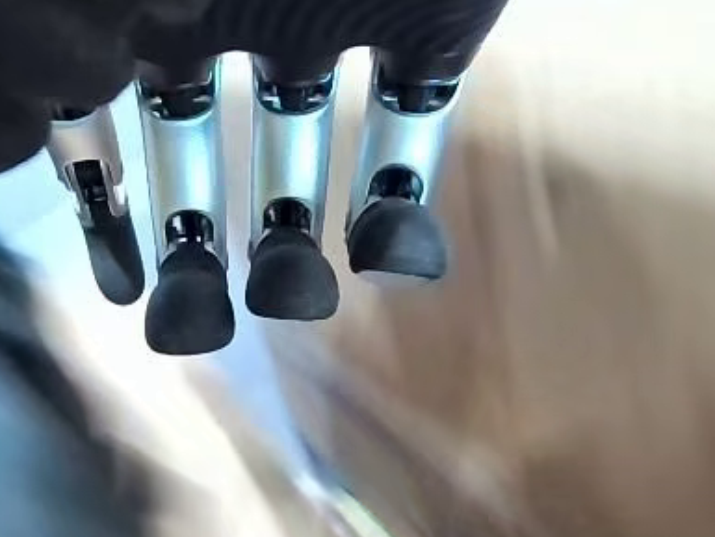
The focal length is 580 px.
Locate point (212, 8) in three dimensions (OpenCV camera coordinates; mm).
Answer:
(-16, -29, 67)

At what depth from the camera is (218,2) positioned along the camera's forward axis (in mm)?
67

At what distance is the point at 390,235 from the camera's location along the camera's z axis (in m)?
0.120

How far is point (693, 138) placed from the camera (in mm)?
138

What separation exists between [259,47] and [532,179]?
101 mm

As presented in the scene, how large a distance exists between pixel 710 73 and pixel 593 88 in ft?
0.073

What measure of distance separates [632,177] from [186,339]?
105mm

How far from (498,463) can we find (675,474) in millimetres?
47

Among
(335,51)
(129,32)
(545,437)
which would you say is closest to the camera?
(129,32)

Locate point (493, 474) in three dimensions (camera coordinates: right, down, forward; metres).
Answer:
(0.041, 0.064, 0.186)

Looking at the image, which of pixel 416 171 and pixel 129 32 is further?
pixel 416 171

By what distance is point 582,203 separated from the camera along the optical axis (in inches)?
6.15

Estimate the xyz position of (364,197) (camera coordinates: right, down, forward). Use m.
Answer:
(0.001, -0.014, 0.127)

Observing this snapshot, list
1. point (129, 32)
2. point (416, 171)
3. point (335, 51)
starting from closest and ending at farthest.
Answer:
point (129, 32) → point (335, 51) → point (416, 171)

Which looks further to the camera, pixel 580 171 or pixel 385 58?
pixel 580 171

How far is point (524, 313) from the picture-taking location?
0.173m

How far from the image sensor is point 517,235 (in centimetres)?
17.0

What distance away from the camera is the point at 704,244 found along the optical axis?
14.1 centimetres

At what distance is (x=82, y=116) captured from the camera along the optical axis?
0.112m

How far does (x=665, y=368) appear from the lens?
0.492 ft

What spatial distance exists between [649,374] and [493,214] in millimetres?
55

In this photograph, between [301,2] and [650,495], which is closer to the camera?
[301,2]
